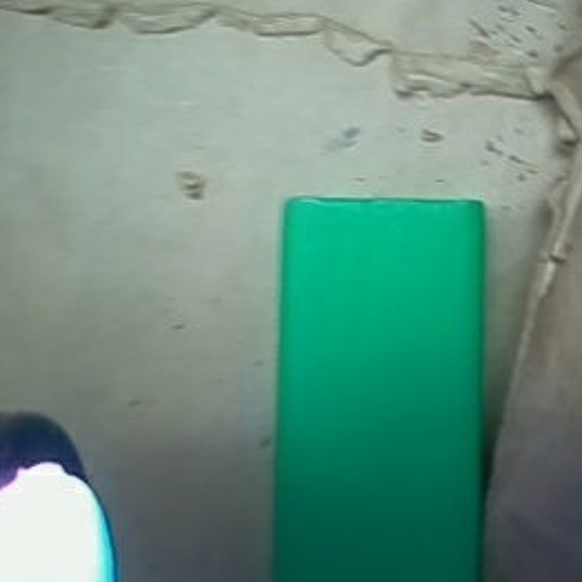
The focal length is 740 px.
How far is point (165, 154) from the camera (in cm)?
11.6
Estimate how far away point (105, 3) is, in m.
0.12
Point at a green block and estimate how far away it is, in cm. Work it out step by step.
Location: (380, 412)
Opposite edges: (276, 414), (483, 417)
Size in pixels = √((483 − 276)² + (417 − 414)²) = 207 px
Physical size ≈ 2.9 cm
Distance = focal length × physical size / size in pixels = 740 × 2.9 / 207 = 10.4 cm
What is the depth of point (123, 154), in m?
0.12
